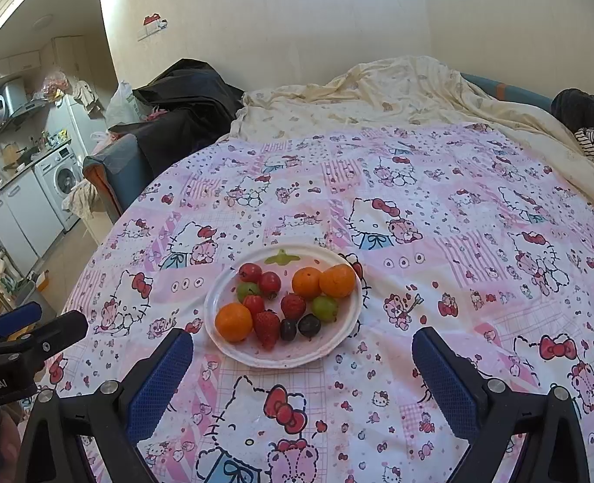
(1) Where along the depth axis is the plate @ (x=221, y=290), counting from the camera? [cm] Just the number.
Solution: 34.9
(2) In terms of distance from the camera, by what margin does the spot at pixel (x=250, y=202) exceed the sheet @ (x=443, y=269)? [cm] Just the number.
Solution: 23.1
(3) Is the spot at pixel (x=475, y=176) more in the foreground than the spot at pixel (x=377, y=118)?
Solution: Yes
(4) Estimate depth: the spot at pixel (x=200, y=211). [cm] Just the number.
Solution: 52.9
(5) the depth at the spot at pixel (x=443, y=141)? [cm] Just the number.
Solution: 66.6
